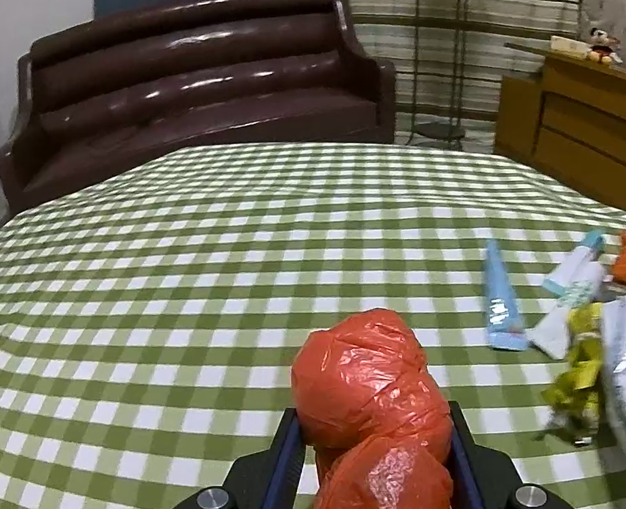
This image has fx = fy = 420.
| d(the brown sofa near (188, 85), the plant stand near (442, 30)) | 1.31 m |
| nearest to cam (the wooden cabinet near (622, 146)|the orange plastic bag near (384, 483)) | The orange plastic bag |
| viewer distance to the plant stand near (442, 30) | 1.90 m |
